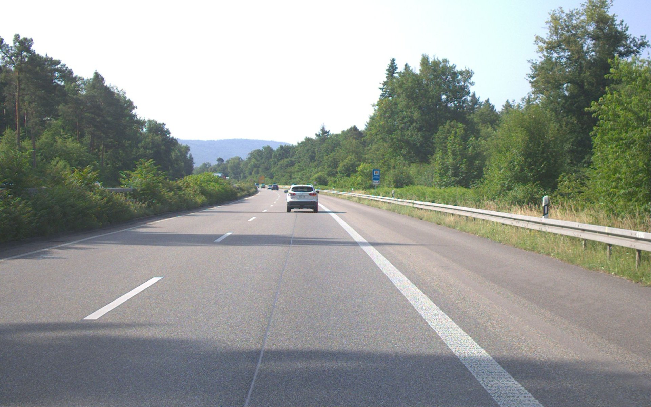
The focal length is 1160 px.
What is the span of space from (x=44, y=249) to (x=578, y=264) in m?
11.5

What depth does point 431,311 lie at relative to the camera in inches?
546

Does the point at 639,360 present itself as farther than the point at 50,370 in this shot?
Yes

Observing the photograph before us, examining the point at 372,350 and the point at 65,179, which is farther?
the point at 65,179

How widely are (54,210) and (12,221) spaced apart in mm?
4809

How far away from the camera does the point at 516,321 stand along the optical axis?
512 inches

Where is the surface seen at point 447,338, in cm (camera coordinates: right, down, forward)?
(122, 136, 1143)

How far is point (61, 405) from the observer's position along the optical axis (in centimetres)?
785

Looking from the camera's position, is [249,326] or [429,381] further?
[249,326]

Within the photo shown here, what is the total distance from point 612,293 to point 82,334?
26.6 feet

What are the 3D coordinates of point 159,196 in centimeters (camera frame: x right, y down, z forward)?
(-767, -14, 5444)

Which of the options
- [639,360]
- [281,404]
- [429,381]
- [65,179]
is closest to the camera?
[281,404]

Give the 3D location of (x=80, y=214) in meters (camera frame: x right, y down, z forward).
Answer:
(-7.14, 0.43, 34.10)

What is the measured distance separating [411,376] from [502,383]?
2.35 ft

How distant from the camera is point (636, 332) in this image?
1206 centimetres

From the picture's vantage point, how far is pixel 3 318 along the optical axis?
501 inches

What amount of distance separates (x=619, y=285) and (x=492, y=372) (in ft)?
29.2

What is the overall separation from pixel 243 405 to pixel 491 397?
178cm

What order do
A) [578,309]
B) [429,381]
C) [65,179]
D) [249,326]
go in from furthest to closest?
[65,179], [578,309], [249,326], [429,381]

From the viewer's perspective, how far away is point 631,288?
56.2 ft

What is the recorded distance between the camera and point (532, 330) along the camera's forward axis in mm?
12066

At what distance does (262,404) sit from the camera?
7.94 metres

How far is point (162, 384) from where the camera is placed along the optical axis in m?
8.69
